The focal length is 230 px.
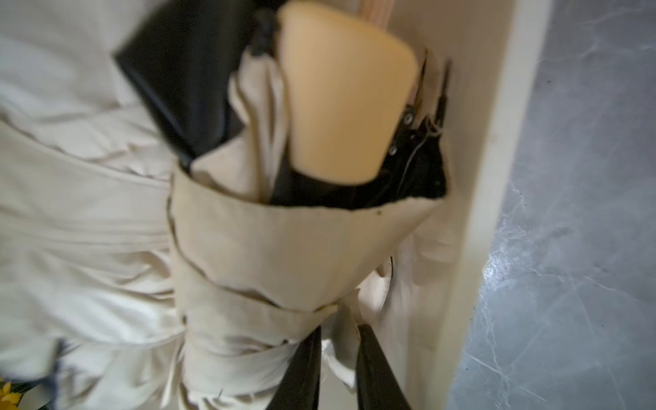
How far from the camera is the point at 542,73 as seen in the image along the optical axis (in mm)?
145

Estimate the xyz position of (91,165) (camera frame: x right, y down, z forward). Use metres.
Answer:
(-0.073, -0.011, 0.068)

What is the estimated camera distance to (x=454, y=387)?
20.7cm

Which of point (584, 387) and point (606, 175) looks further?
point (584, 387)

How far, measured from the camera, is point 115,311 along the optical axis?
8.2 cm

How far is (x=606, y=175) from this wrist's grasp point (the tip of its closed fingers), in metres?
0.19

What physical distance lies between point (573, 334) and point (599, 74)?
6.58 inches

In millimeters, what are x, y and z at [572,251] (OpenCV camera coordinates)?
(165, 30, 160)

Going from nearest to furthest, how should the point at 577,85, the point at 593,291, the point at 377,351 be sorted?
the point at 377,351 < the point at 577,85 < the point at 593,291

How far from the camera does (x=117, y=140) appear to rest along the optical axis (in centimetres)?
6.8

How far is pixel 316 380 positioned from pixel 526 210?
17.5 centimetres

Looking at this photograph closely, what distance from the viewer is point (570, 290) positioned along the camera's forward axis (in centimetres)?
16.5

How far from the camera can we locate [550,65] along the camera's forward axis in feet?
0.47

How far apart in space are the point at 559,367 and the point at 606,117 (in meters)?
0.17

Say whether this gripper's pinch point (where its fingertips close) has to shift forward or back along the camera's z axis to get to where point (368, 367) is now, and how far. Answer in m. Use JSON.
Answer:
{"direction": "back", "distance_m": 0.024}

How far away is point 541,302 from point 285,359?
19.6cm

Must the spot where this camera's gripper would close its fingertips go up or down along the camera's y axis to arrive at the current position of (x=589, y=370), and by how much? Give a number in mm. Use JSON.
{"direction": "down", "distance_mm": 65}

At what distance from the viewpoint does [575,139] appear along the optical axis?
147 mm

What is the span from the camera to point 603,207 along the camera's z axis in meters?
0.15

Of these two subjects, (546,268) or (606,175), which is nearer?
(606,175)

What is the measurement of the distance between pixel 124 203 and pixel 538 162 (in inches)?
8.72

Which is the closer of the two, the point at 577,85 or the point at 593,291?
the point at 577,85

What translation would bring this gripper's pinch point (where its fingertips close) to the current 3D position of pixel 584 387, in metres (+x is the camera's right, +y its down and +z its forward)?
(0.191, 0.080, 0.081)

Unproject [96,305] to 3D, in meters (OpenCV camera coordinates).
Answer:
(-0.084, 0.033, 0.081)

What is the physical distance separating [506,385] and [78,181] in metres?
0.29

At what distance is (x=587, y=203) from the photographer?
152mm

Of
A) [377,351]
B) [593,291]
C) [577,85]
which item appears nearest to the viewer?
[377,351]
